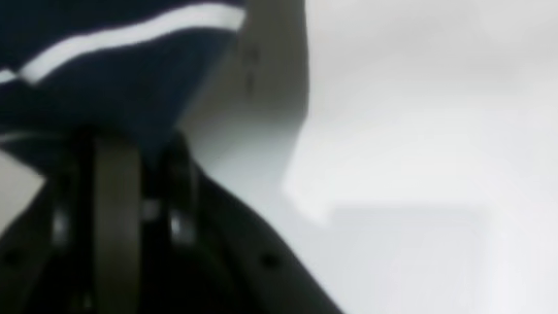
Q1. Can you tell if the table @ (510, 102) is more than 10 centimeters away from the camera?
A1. yes

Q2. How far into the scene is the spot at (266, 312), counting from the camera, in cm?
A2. 7.0 centimeters

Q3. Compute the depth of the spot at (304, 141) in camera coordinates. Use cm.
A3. 18.4 centimeters

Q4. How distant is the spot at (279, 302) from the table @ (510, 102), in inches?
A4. 4.8 inches

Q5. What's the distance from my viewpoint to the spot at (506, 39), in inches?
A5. 6.8 inches

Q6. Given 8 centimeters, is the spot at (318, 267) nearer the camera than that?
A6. no

